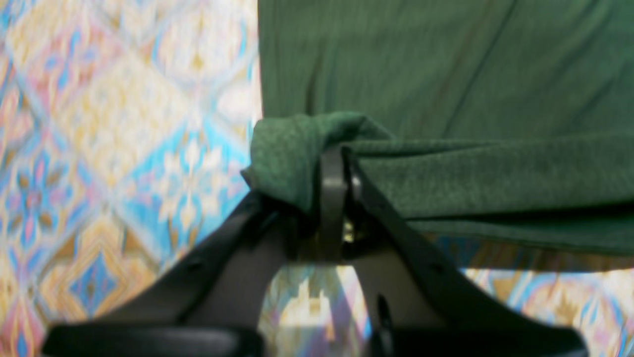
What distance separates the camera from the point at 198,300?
5.3cm

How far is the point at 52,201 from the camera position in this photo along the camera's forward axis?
20.7cm

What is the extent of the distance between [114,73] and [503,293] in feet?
1.149

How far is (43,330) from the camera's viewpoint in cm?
17.7

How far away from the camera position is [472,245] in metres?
0.166

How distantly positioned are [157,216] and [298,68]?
16.0 cm

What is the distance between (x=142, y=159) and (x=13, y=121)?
0.463 feet

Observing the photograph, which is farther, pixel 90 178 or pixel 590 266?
pixel 90 178

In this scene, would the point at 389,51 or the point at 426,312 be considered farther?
the point at 389,51

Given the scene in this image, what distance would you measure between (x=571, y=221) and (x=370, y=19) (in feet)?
0.686

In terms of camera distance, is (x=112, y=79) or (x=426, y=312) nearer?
(x=426, y=312)

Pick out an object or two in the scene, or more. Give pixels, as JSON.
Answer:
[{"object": "T-shirt", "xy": [446, 74]}]

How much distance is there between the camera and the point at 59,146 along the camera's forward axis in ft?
0.729

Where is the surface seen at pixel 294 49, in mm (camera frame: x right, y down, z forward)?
(-24, -114, 233)

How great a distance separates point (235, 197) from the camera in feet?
0.643

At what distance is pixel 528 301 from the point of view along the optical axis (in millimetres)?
162

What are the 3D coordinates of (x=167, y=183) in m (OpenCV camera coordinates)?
(-0.117, 0.002, 0.203)

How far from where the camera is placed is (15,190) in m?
0.214
